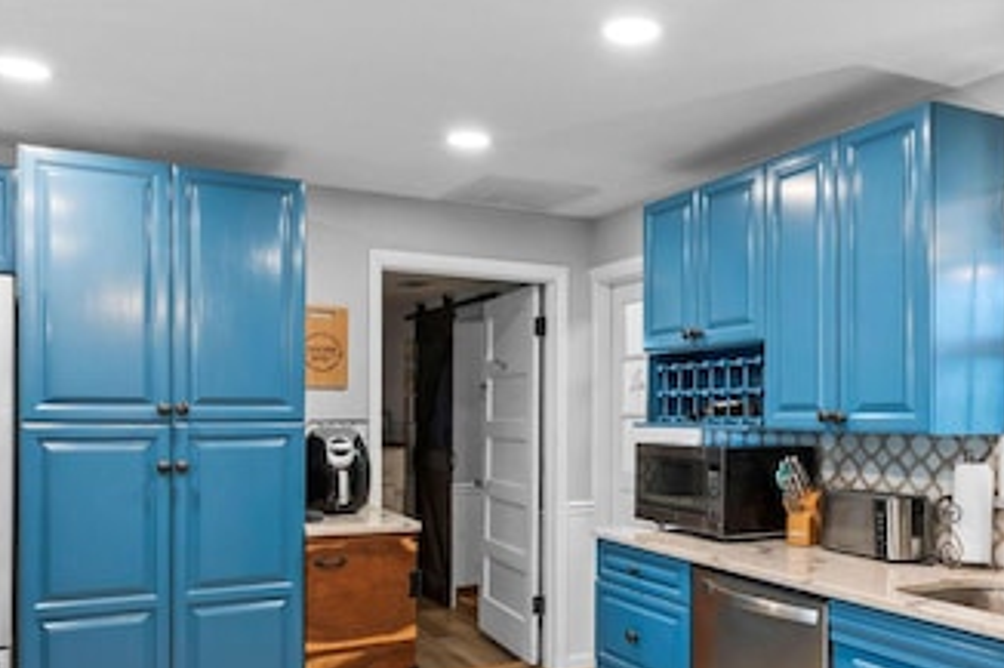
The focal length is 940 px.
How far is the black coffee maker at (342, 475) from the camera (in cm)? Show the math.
Opposite edges: (337, 425), (337, 515)
Real span ≈ 38.1 cm
Apparent span = 515 − 425 = 90 px
Depth = focal length × real span / apparent span = 940 × 38.1 / 90 = 397.9 cm
